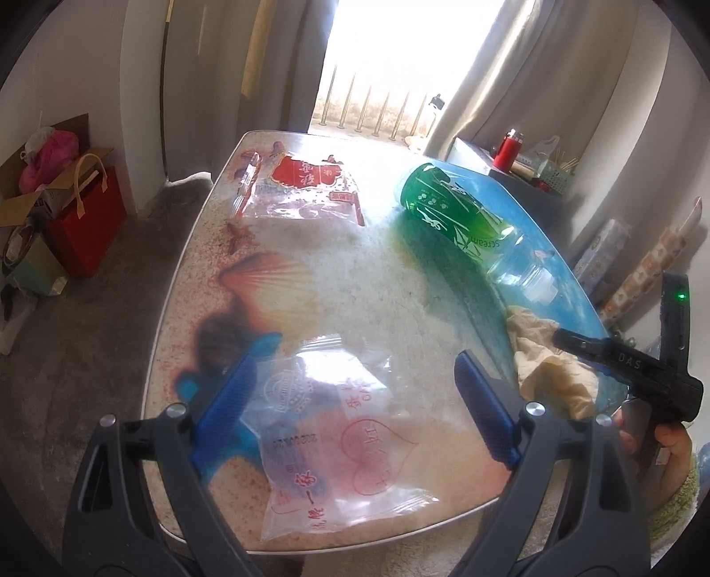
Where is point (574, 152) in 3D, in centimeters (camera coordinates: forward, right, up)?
(102.9, 119.9, 72.5)

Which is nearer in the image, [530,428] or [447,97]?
[530,428]

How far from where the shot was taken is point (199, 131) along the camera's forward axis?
0.901 meters

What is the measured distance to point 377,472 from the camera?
5.68 inches

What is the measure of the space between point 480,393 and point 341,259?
0.196 metres

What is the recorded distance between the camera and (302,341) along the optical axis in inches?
7.75

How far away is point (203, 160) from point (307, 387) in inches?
49.13

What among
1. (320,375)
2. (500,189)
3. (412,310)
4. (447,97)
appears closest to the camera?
(320,375)

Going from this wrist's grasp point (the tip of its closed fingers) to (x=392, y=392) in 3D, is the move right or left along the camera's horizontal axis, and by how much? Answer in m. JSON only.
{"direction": "right", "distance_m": 0.025}

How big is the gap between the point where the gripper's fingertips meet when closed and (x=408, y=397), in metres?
0.083

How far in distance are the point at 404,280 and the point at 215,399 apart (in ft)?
0.704

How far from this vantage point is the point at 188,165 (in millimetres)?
1013

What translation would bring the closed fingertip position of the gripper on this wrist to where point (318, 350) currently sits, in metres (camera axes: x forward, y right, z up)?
(0.065, -0.029, -0.015)

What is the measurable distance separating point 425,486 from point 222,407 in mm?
146

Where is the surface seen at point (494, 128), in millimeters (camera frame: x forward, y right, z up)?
(1077, 673, 769)

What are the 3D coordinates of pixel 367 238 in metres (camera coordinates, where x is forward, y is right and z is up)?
(0.294, 0.010, 0.048)

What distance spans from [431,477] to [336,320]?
14.1 cm

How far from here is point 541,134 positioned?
3.410ft

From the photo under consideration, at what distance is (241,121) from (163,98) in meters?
0.410

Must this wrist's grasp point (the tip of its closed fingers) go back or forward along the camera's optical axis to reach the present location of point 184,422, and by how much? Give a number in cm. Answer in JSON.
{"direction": "back", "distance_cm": 6.8}

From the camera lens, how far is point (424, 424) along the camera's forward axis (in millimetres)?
174

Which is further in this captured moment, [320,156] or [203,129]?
[203,129]

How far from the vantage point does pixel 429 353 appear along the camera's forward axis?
21.6cm

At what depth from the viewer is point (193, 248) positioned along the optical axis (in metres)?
0.225

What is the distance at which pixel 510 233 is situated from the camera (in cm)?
26.6

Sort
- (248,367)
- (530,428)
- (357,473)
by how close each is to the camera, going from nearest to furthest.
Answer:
(530,428), (248,367), (357,473)

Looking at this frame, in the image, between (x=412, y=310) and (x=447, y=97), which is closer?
(x=412, y=310)
